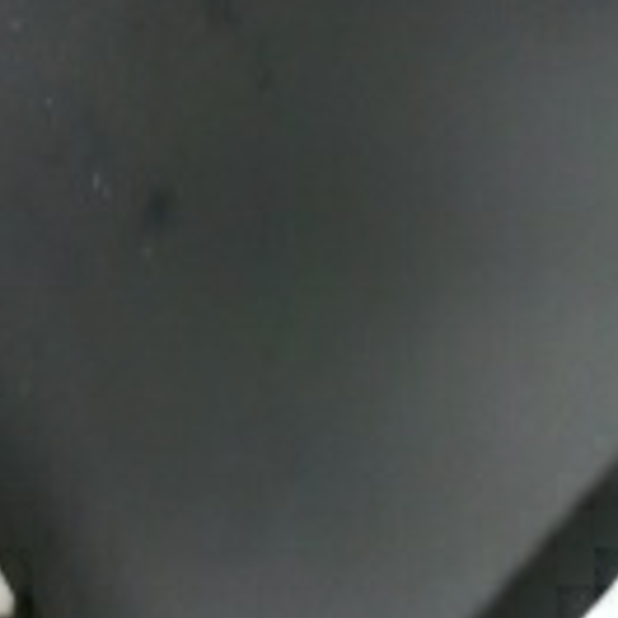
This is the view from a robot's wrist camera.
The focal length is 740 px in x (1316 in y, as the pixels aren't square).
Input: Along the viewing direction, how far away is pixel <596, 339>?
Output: 200 mm
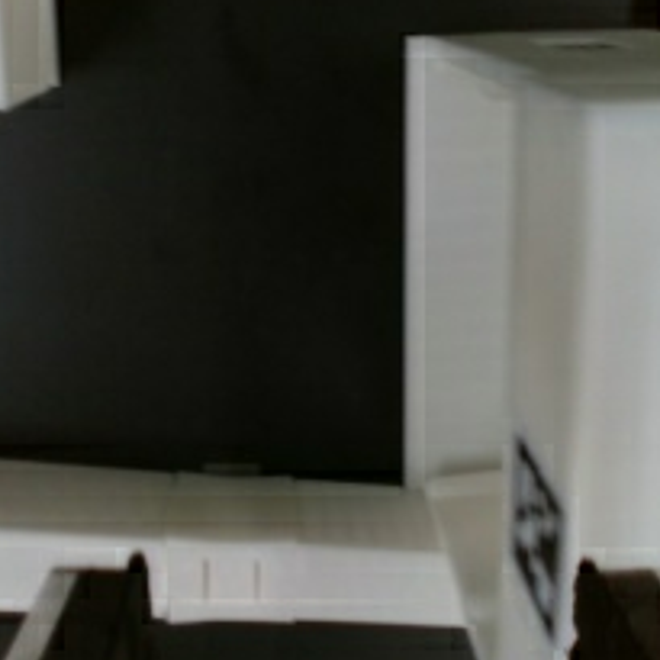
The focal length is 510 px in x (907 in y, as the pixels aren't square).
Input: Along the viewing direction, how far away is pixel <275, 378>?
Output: 223 mm
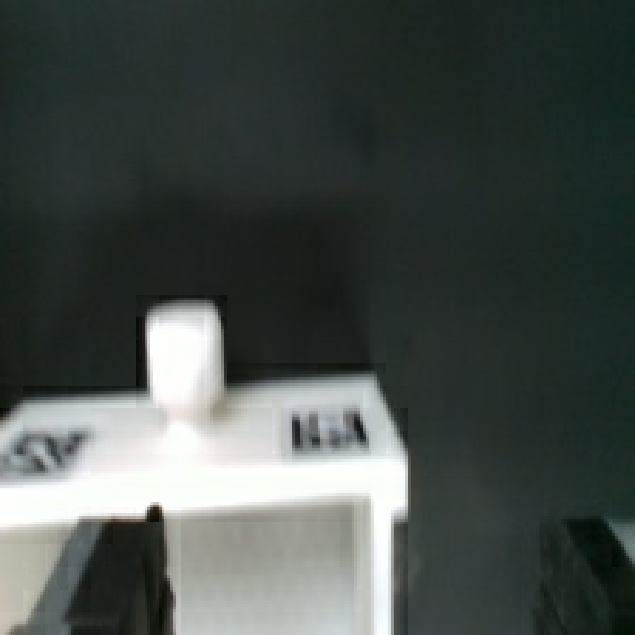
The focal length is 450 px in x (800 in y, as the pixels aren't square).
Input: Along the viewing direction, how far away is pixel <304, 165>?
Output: 138 mm
